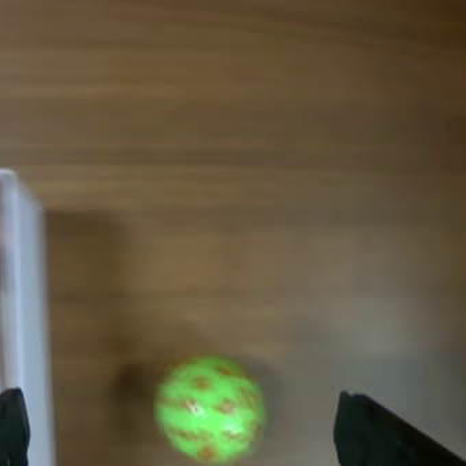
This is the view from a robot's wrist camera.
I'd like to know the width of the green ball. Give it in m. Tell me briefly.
The green ball: about 0.066m.
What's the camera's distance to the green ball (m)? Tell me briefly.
It's 0.263m away.
